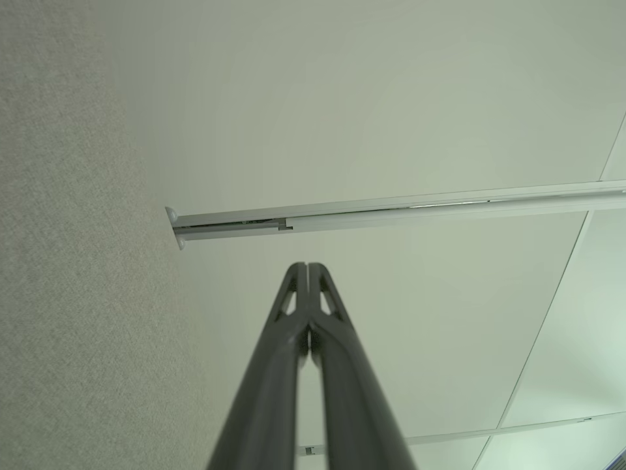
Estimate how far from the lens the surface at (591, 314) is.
Roughly 96.8cm.
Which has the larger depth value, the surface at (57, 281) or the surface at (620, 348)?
The surface at (620, 348) lies farther out.
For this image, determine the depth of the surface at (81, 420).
19.8cm, roughly.
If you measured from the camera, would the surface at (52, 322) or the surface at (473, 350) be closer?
The surface at (52, 322) is in front.
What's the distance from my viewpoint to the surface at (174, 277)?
Close to 39.2cm.
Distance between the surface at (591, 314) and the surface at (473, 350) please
I'd say 38.4cm.
